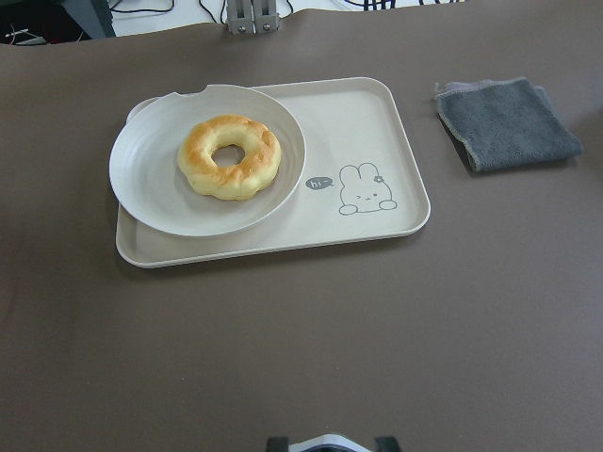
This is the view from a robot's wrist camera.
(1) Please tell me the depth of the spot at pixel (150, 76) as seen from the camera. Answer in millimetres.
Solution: 548 millimetres
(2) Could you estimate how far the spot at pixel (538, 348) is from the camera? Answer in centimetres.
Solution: 37.3 centimetres
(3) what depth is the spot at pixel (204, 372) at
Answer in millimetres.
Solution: 364 millimetres
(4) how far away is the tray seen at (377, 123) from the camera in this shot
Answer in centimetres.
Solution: 50.3 centimetres
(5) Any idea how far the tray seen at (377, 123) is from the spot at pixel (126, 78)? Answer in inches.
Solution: 12.4 inches
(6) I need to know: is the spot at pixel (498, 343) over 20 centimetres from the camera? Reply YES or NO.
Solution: YES
